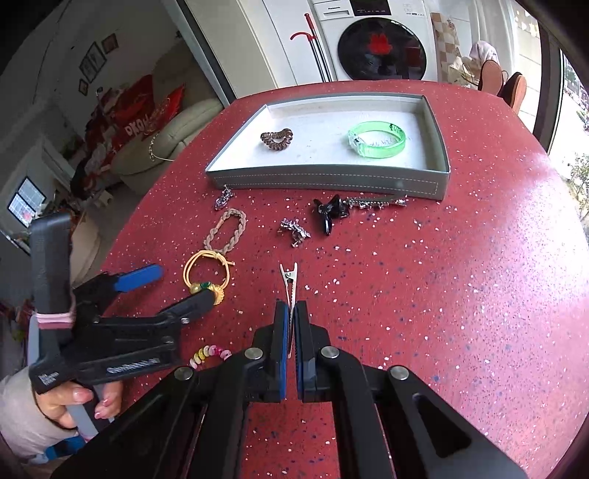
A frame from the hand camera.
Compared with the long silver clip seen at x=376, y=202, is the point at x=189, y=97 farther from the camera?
yes
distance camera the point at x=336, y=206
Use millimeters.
197 mm
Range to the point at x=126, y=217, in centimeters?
167.3 cm
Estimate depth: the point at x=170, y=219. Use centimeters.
31.5 cm
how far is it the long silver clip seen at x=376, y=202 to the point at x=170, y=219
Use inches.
11.4 in
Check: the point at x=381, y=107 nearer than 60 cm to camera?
yes
